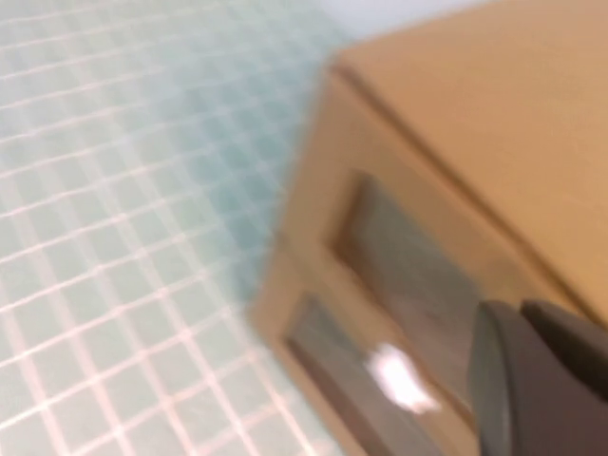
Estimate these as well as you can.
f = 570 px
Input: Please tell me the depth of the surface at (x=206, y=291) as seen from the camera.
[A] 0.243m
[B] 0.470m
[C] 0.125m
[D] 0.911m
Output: B
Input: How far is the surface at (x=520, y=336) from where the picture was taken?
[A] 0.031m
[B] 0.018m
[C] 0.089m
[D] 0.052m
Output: C
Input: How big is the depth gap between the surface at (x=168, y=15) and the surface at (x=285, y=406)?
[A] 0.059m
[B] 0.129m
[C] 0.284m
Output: C
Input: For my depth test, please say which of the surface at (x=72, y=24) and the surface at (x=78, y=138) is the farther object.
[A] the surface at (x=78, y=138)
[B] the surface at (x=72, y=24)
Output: B
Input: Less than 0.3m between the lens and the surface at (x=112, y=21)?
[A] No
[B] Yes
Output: A
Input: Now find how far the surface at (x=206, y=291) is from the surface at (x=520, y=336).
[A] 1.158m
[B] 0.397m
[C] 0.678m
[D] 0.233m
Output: B
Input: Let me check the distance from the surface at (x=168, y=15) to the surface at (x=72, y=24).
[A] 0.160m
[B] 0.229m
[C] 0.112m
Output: C
